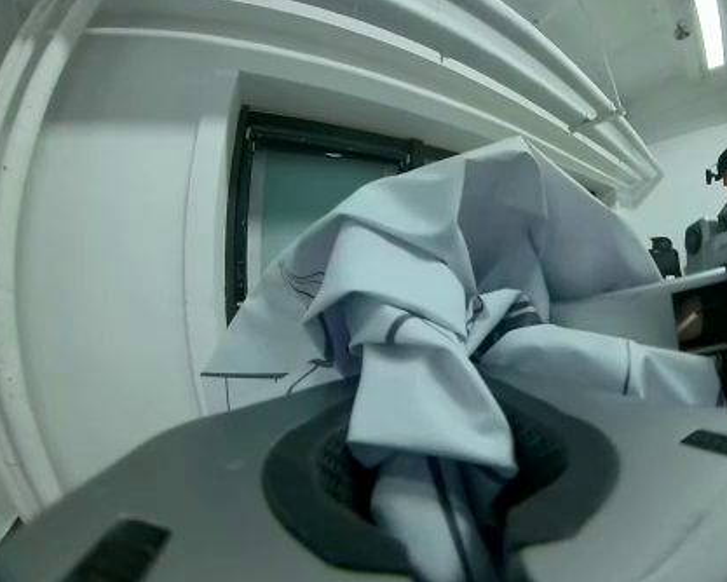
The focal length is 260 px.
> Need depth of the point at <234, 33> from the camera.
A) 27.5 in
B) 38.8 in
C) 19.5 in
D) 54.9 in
A
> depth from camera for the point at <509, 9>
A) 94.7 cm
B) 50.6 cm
B
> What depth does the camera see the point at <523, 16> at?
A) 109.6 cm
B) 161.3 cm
A
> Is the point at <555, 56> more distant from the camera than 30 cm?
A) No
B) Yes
B
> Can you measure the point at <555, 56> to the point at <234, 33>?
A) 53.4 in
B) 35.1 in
A
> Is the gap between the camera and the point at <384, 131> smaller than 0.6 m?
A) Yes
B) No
B
